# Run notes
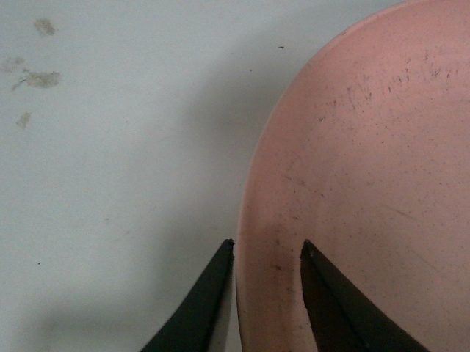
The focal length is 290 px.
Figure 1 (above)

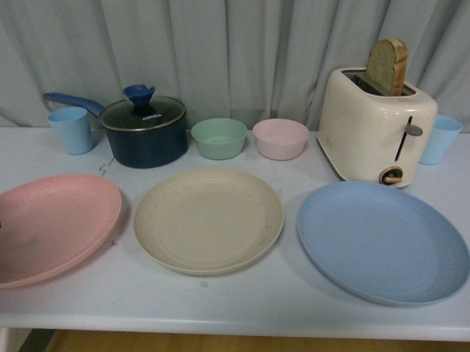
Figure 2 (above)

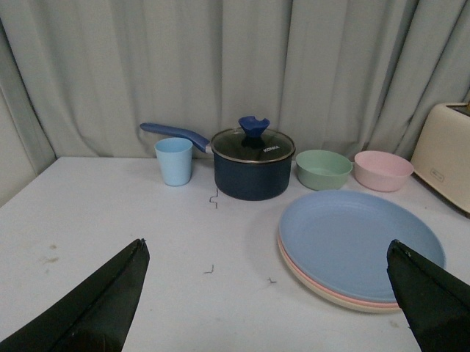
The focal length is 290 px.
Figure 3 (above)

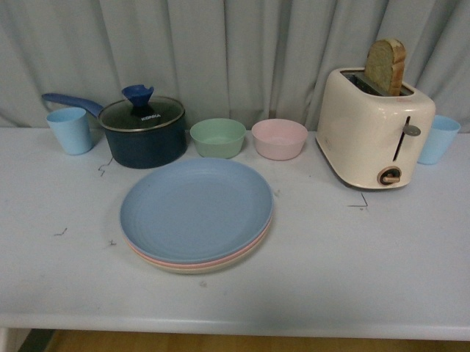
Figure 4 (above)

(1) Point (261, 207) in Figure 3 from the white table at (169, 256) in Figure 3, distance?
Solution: 199 mm
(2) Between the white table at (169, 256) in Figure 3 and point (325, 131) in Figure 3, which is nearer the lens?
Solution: the white table at (169, 256) in Figure 3
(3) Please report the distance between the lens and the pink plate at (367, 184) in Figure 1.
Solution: 116 mm
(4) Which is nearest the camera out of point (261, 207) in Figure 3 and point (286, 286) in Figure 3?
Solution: point (286, 286) in Figure 3
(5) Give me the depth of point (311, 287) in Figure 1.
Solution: 92 mm
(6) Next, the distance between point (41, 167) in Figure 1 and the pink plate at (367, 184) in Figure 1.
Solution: 134 mm
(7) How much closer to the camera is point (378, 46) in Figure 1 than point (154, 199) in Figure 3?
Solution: 456 mm
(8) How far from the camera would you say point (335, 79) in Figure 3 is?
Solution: 590 mm
